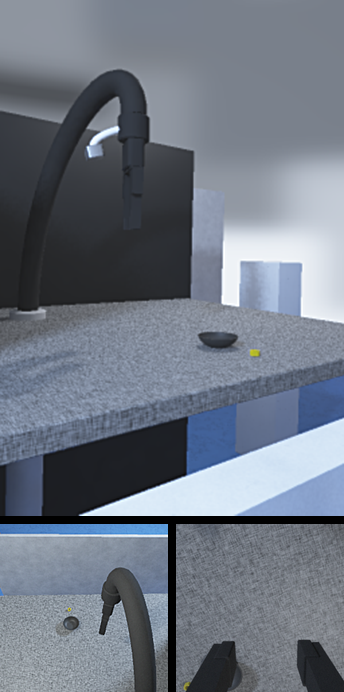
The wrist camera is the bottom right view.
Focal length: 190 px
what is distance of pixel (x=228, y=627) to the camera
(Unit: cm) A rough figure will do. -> 37
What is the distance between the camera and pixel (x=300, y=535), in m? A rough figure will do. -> 0.33
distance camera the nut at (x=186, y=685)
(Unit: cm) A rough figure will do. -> 40
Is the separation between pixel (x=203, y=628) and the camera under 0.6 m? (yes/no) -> yes
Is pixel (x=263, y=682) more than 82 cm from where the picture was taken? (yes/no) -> no
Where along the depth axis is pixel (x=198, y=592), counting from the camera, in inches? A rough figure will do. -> 14
